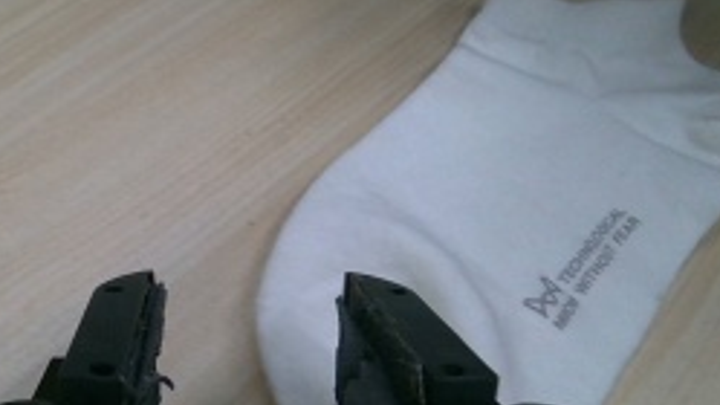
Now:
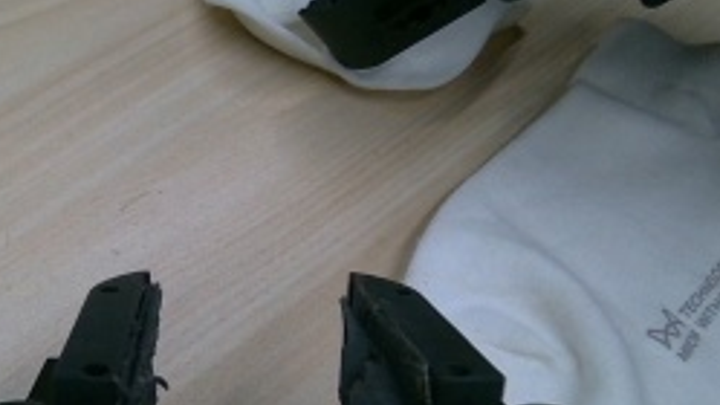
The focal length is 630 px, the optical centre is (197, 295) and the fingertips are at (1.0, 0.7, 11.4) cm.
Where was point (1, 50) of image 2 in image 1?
out of view
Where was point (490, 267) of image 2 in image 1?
[357, 246]
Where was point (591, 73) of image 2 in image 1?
[473, 37]
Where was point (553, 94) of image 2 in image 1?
[436, 60]
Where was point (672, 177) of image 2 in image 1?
[555, 141]
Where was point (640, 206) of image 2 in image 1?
[521, 172]
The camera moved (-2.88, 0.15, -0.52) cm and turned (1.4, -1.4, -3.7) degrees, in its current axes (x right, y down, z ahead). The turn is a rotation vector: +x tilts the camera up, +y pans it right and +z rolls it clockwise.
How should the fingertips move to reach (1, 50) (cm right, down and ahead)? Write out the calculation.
In image 1: out of view, so can't triangulate
Depth ~ 17.7 cm
Right of the camera = (x - centre x) * depth / focal length = (1 - 197) * 17.7 / 630 = -5.5 cm
Down from the camera = (y - centre y) * depth / focal length = (50 - 295) * 17.7 / 630 = -6.9 cm
From the fingertips = (right, down, depth) - fingertips = (-5.5, -6.9, 17.7) - (1.0, 0.7, 11.4) = (-6.5, -7.6, 6.3) cm
Would the fingertips close on that exact spot? no
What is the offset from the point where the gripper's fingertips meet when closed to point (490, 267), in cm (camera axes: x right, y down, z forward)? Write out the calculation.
In image 1: (357, 246)
Lens distortion: small
Corrected for the turn = (357, 246) rotated by (-1.4, 1.4, 3.7) degrees = (376, 272)
Disparity in x = 376 - 490 = -114 px
Pixels from centre = 376 - 197 = 179 px
Depth = (focal length * move right - pixels from centre * move ahead) / disparity = (630 * (-2.88) - 179 * (-0.52)) / (-114) = (-1814.4 - (-93.08)) / (-114) = -1721.32 / (-114) = 15.1 cm
Right of the camera = (x - centre x) * depth / focal length = (490 - 197) * 15.1 / 630 = 7.0 cm
Down from the camera = (y - centre y) * depth / focal length = (267 - 295) * 15.1 / 630 = -0.7 cm
From the fingertips = (right, down, depth) - fingertips = (7.0, -0.7, 15.1) - (1.0, 0.7, 11.4) = (6.0, -1.4, 3.7) cm
Would the fingertips close on that exact spot? no
